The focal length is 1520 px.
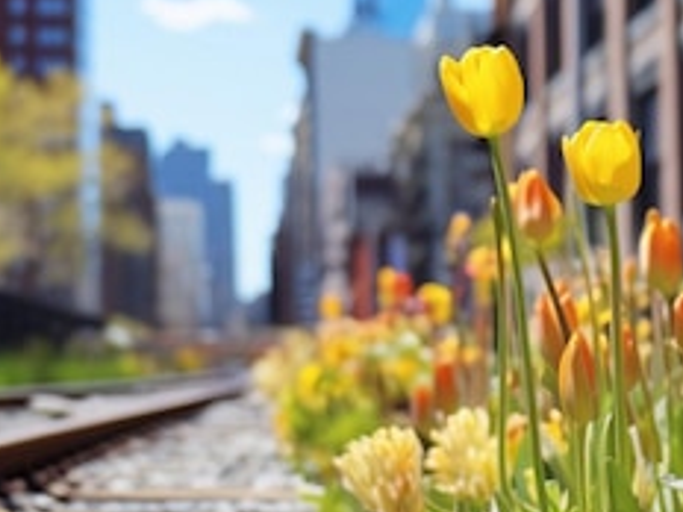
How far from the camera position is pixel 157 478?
315 inches

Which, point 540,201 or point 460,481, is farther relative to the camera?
point 460,481

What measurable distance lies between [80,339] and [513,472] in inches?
1252

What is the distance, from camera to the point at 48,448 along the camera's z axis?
789 cm

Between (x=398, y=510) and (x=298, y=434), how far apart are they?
4.85 meters

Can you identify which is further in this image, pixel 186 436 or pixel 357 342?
pixel 186 436

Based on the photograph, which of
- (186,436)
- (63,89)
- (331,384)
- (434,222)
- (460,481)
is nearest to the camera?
(460,481)

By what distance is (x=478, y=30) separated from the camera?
195 ft

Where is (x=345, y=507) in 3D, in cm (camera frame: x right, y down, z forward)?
(1, 74, 447)

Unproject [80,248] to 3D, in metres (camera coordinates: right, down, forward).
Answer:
(-9.79, -0.29, 57.74)

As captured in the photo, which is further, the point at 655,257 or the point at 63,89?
the point at 63,89

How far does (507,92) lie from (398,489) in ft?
2.90

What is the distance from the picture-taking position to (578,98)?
26985 millimetres

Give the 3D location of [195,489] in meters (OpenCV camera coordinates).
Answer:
(-0.65, 1.05, 6.88)

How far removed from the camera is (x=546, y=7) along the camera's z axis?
31.0 meters

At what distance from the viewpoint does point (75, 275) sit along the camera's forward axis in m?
61.5

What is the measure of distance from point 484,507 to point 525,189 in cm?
86

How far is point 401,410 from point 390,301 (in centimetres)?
88

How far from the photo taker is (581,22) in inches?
1061

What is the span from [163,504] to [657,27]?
1809cm

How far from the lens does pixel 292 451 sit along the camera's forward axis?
26.2 ft

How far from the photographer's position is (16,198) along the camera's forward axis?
166 ft

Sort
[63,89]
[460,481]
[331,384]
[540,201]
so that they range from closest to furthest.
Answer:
[540,201], [460,481], [331,384], [63,89]
